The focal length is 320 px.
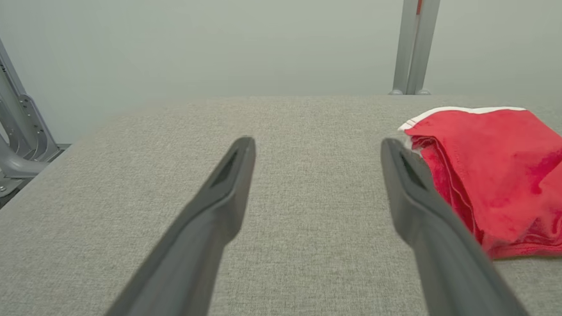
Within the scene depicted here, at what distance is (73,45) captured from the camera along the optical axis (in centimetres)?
76.7

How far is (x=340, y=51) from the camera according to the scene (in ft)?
2.309

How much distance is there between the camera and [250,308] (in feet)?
0.712

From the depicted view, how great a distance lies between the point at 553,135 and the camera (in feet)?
0.894

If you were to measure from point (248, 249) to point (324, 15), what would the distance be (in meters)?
0.573

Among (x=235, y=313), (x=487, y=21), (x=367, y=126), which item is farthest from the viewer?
(x=487, y=21)

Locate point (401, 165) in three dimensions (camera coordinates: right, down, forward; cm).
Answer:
(3.6, 0.2, 9.1)

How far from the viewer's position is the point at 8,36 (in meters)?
0.768

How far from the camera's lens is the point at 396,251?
0.234 meters

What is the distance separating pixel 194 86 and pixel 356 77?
0.407 meters

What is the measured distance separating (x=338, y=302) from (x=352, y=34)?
60.9 centimetres

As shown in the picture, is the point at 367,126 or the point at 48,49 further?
the point at 48,49

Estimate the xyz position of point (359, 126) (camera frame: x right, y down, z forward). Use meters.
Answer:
(0.095, -0.038, 0.372)

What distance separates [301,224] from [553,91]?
0.816 m

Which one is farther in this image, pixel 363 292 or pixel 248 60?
pixel 248 60

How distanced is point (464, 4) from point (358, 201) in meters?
0.592

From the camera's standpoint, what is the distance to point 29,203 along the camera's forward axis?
333 mm

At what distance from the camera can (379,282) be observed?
0.218 m

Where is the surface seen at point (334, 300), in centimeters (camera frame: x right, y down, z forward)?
(3.6, 9.5, 21.3)

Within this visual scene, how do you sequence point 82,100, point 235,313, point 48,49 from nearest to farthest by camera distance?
point 235,313 < point 48,49 < point 82,100

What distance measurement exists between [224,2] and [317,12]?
205mm

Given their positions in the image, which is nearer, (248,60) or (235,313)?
(235,313)

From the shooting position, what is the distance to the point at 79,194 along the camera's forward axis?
1.075 ft
